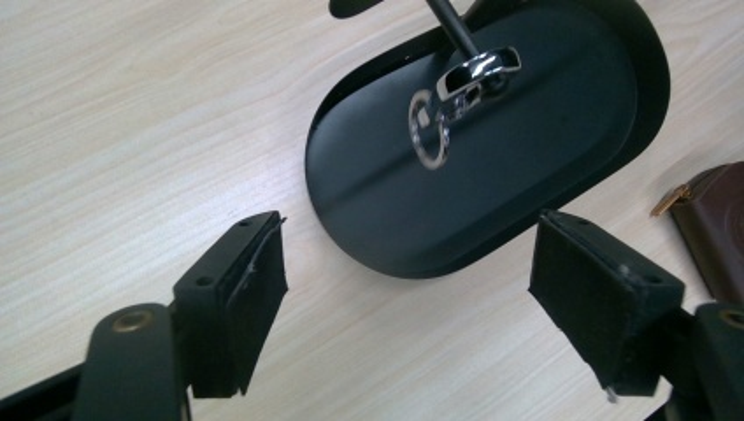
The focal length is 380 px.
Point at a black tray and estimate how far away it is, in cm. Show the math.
Location: (416, 220)
Endpoints: (318, 217), (655, 35)
Size in pixels = √((655 − 318)² + (217 − 35)²) = 383 px
Actual size ≈ 29.5 cm
Depth = focal length × actual size ÷ size in pixels = 380 × 29.5 ÷ 383 = 29.3 cm
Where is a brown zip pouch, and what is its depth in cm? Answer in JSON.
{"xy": [704, 204], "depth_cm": 29.0}
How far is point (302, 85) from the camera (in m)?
0.275
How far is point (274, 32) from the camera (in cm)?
27.4
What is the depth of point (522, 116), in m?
0.299
